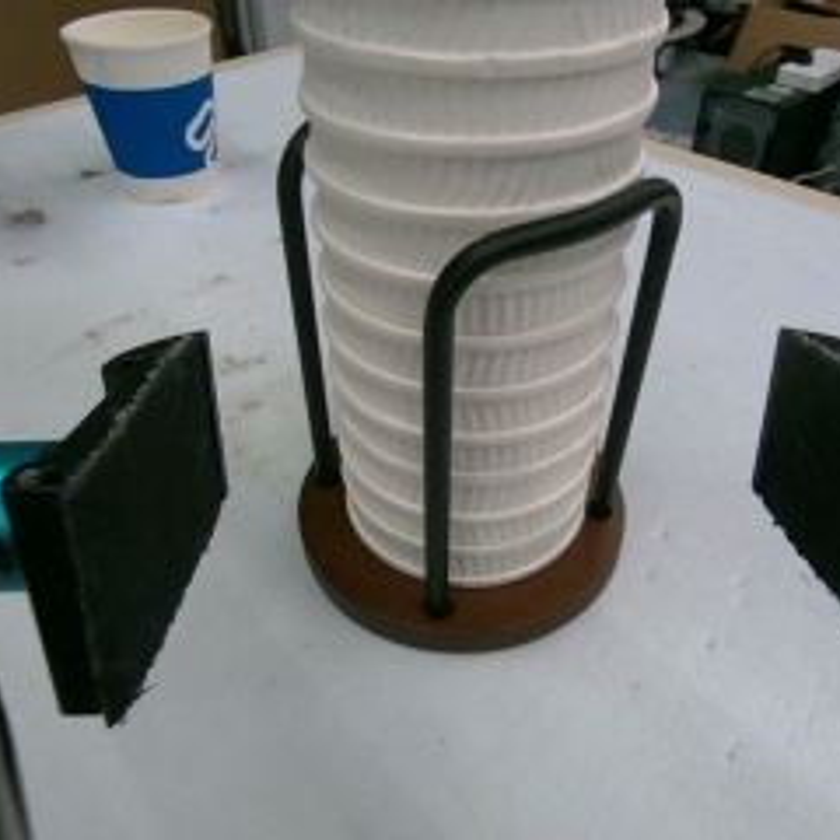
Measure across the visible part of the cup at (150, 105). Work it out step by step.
True size ≈ 6.6 cm
Opposite edges: (92, 108), (214, 102)
Size in pixels = √((214 - 92)² + (108 - 102)²) = 122 px
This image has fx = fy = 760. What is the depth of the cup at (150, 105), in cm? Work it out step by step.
Distance from the camera = focal length · true size / size in pixels = 760 · 6.6 / 122 = 41.1 cm
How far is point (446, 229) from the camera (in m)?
0.151
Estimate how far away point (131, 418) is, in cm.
8.2
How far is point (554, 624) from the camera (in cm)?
22.1
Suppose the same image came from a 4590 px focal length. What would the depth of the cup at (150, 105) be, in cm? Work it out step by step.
Distance from the camera = focal length · true size / size in pixels = 4590 · 6.6 / 122 = 248.3 cm
